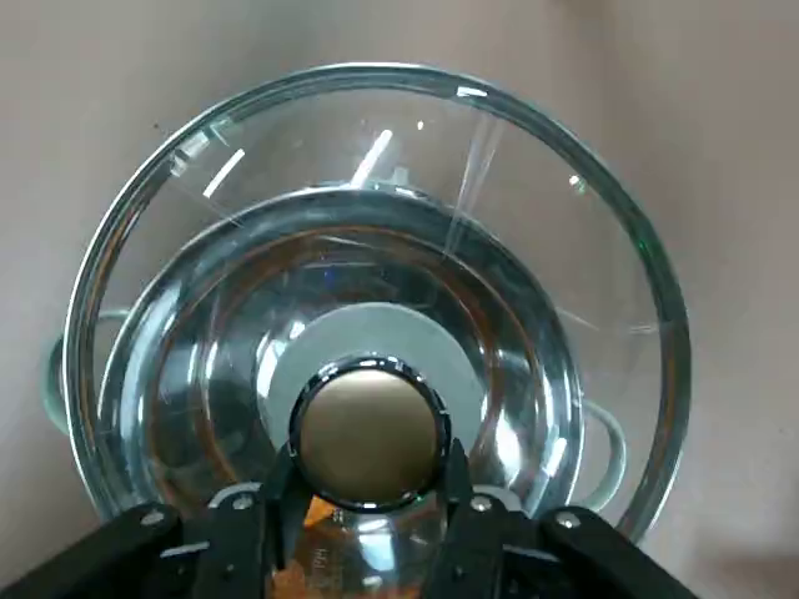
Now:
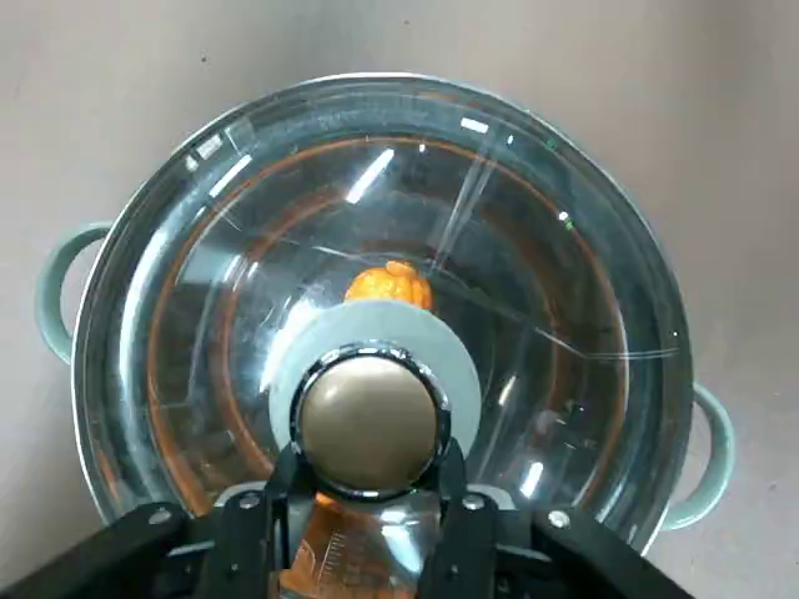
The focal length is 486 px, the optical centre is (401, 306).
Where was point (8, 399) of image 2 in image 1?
out of view
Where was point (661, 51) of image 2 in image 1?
[561, 112]
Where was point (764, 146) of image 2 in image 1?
[645, 189]
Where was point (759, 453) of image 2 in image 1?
hidden
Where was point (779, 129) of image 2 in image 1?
[656, 175]
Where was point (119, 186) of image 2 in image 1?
[80, 248]
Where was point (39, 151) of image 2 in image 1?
out of view
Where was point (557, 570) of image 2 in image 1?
on the gripper
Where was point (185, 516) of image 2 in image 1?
on the gripper
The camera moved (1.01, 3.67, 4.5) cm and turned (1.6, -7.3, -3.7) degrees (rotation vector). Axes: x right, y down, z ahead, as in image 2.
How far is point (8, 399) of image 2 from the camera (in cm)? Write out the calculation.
Same point in image 1: out of view, so can't triangulate
Depth ≈ 32.7 cm
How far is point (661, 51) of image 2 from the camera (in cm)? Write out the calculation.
Same point in image 1: (561, 112)
Lens distortion: small
Without the rotation = (561, 112) rotated by (-1.6, 7.3, 3.7) degrees = (643, 131)
Shift in y = 131 - 51 = 80 px
Pixels from centre = 131 - 306 = -175 px
Depth = (focal length * move down - pixels from centre * move ahead) / shift = (486 * 3.67 - (-175) * 4.5) / 80 = (1783.62 - (-787.5)) / 80 = 2571.12 / 80 = 32.1 cm
